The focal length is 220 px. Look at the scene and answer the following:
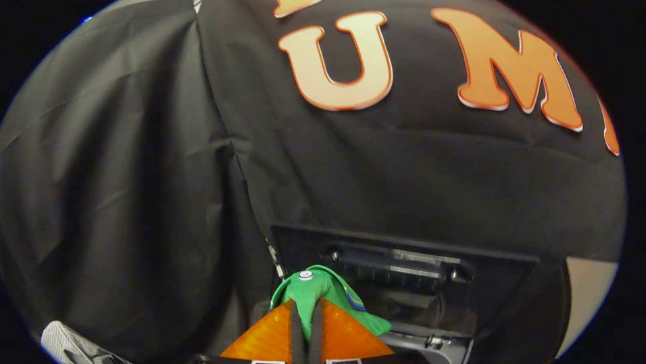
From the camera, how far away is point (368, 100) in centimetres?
50.3

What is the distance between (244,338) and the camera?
7.6 centimetres

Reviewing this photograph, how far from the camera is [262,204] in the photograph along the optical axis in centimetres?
74.7

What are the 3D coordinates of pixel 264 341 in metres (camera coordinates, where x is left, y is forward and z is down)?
(0.027, 0.076, 0.088)

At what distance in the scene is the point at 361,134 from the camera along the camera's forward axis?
1.848ft

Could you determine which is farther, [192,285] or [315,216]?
[315,216]

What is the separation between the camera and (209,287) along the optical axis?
23.20 inches

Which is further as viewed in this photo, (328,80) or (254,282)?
(254,282)

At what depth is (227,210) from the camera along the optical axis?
0.67m

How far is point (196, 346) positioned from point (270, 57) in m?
1.20

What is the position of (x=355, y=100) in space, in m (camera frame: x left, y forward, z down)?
(-0.085, 0.521, -0.242)

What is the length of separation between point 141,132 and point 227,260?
0.57 metres

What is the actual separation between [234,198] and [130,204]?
0.35 m

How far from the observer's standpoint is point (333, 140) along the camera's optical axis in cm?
61.4

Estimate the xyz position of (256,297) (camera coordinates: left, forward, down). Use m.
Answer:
(0.270, 0.745, 0.538)

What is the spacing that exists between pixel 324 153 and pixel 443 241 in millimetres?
470

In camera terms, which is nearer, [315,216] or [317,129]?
[317,129]

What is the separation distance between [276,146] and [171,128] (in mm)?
352

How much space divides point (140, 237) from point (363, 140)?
0.69m

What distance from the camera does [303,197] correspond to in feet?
2.54

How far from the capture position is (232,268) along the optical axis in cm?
69.0
